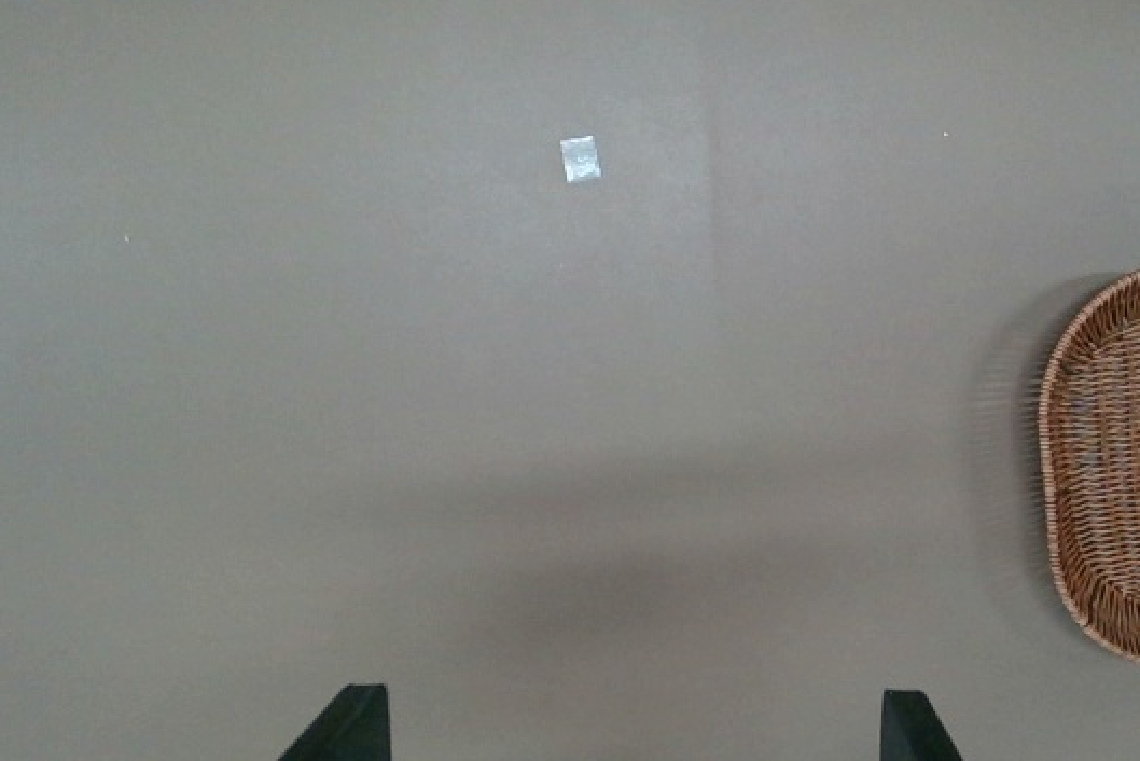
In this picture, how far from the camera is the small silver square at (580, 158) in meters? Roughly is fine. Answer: About 0.58 m
